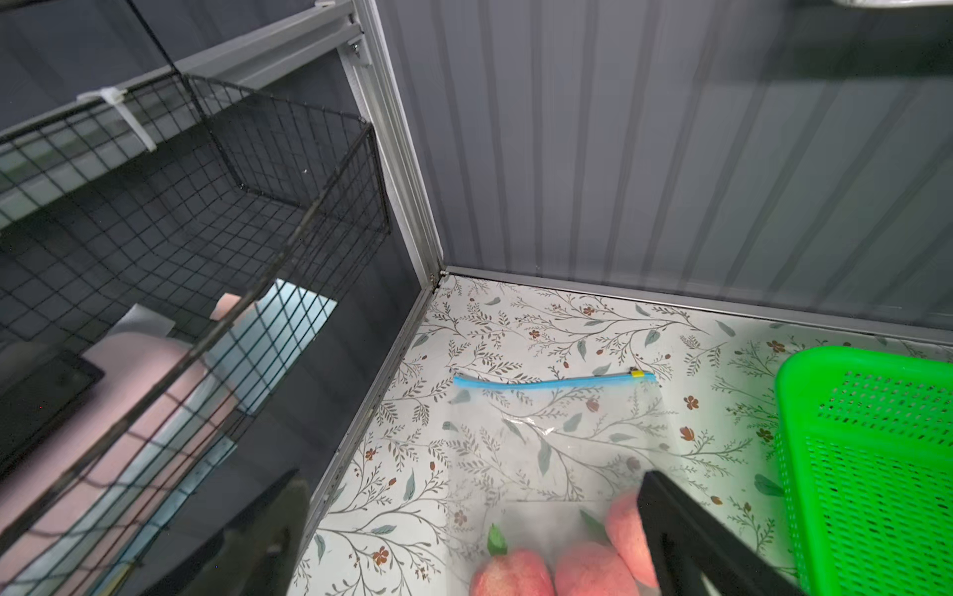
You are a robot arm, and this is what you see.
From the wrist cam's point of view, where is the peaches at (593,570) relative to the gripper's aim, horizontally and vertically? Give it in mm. 98 right, then 231 down
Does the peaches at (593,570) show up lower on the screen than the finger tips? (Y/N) Y
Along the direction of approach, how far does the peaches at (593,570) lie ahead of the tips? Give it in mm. 91
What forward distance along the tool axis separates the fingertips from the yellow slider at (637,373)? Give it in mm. 290
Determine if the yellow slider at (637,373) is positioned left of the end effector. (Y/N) N
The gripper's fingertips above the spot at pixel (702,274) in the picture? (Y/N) N
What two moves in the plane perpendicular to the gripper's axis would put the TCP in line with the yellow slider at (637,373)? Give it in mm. 214 right, then 197 down
